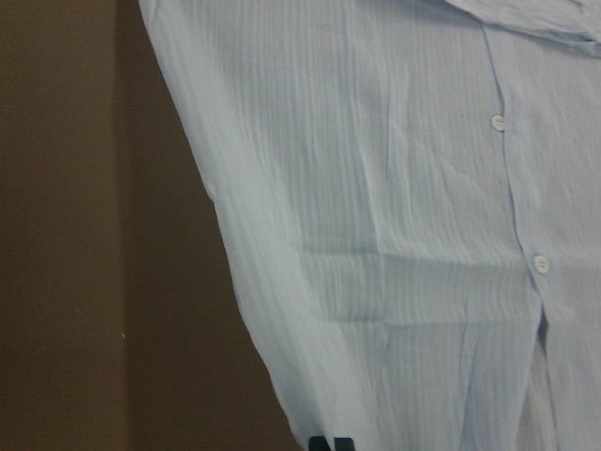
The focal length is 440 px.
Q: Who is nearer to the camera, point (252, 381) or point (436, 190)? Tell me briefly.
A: In the comparison between point (252, 381) and point (436, 190), the closer to the camera is point (252, 381).
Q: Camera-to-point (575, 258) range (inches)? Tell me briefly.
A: Relative to the camera, point (575, 258) sits at a depth of 12.4 inches.
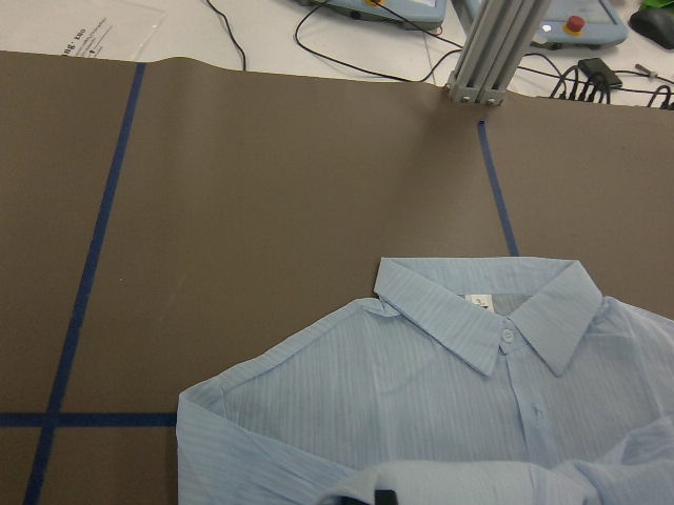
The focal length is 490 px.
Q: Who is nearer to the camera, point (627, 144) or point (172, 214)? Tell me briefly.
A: In the comparison between point (627, 144) and point (172, 214), the closer to the camera is point (172, 214).
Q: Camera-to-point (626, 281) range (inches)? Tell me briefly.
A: Relative to the camera, point (626, 281) sits at a depth of 19.6 inches.
